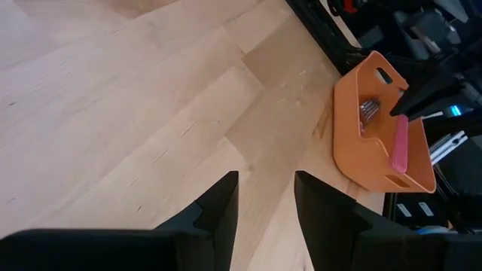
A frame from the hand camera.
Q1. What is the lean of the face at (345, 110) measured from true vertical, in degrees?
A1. 8

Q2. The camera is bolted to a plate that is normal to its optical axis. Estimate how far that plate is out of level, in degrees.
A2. 41

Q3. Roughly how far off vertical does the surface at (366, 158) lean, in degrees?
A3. 10

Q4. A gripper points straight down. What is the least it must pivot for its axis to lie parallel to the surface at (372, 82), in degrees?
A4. 10

